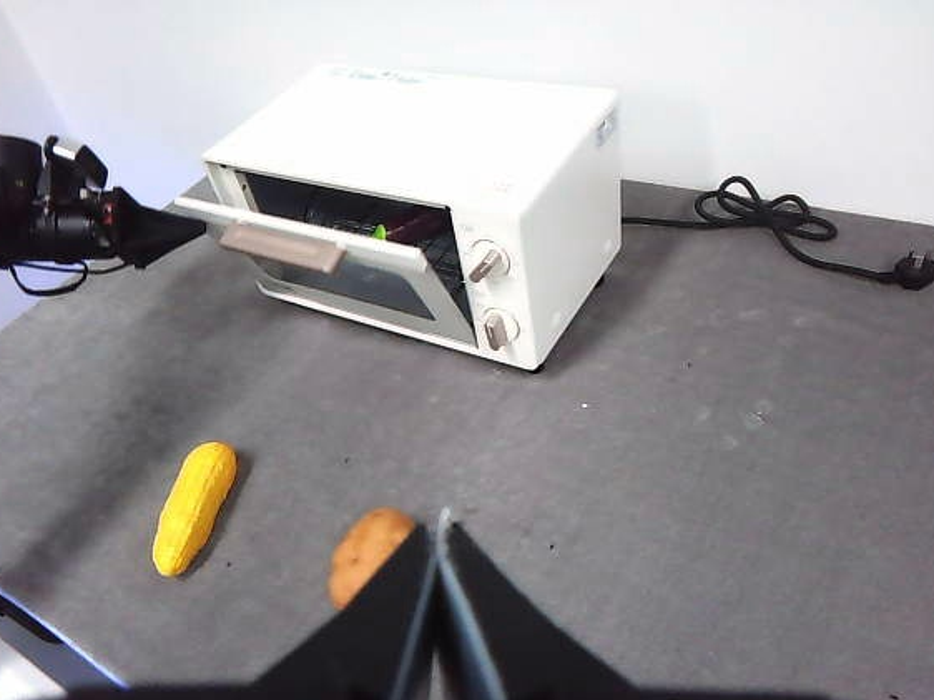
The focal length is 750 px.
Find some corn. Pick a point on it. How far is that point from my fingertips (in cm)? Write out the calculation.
Where the fingertips would meet: at (439, 541), depth ≈ 13.4 cm
Corn: at (206, 473), depth ≈ 67.9 cm
Ahead = object depth − fingertip depth = 67.9 − 13.4 = 54.5 cm
Right of the fingertips ≈ -21.1 cm
Down from the fingertips ≈ 4.3 cm
Straight-line distance = √(ahead² + right² + down²) = √(54.5² + (-21.1)² + 4.3²) = 58.6 cm
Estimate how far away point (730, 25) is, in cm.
74.8
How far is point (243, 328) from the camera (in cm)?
87.6
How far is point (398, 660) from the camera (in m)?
0.084
